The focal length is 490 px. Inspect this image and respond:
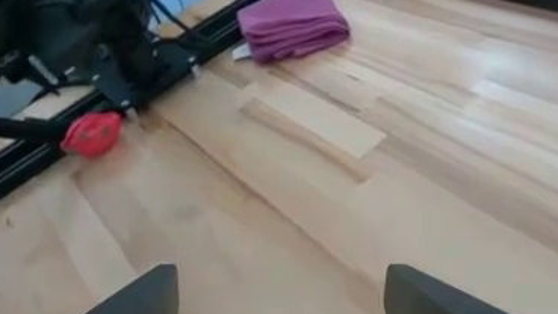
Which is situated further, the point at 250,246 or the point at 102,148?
the point at 102,148

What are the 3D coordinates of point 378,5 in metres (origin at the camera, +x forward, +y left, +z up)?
(0.695, -0.134, 0.205)

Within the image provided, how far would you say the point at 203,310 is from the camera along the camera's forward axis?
1.332 ft

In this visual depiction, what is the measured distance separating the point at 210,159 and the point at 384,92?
0.676ft

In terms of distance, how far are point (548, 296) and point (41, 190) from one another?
0.54 m

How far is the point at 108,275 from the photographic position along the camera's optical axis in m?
0.46

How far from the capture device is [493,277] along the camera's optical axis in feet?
1.22

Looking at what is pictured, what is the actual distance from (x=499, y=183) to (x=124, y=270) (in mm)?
350

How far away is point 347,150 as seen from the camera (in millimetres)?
506

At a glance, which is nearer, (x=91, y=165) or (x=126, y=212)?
(x=126, y=212)

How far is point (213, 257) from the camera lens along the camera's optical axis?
0.45m

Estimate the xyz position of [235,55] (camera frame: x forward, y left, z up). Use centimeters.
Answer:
(69.3, 6.3, 14.1)

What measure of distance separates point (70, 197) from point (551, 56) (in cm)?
54.9

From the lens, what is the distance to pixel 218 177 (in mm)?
522

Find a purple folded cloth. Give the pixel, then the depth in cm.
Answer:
(291, 14), 66.2 cm

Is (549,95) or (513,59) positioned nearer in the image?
(549,95)

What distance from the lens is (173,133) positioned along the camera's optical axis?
0.60 metres

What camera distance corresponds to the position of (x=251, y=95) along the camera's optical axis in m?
0.61
